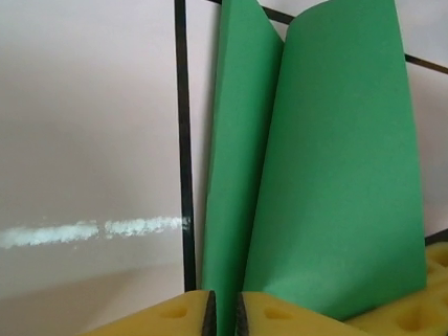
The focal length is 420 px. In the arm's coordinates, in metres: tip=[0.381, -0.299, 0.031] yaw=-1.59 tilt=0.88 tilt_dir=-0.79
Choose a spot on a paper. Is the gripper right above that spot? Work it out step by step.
Paper: pixel (333, 169)
Where the gripper would land: (172, 295)
Offset right in the image ≈ 0.033 m
Offset up in the image ≈ 0.035 m
Image right, in the arm's axes = (cos(yaw), sin(yaw)) = (cos(-1.59), sin(-1.59)) = (-0.019, -1.000)
Image up, in the arm's axes = (-sin(yaw), cos(yaw)) = (1.000, -0.019)
Move = offset right × image right + offset up × image up = 0.033 × (-0.019, -1.000) + 0.035 × (1.000, -0.019) = (0.034, -0.034) m
New position = tip + move = (0.381, -0.299) + (0.034, -0.034) = (0.415, -0.333) m
Length of the move = √(0.034² + (-0.034)²) = 0.048 m
Lined up (within 0.02 m)? 0.048 ≥ 0.02, so no
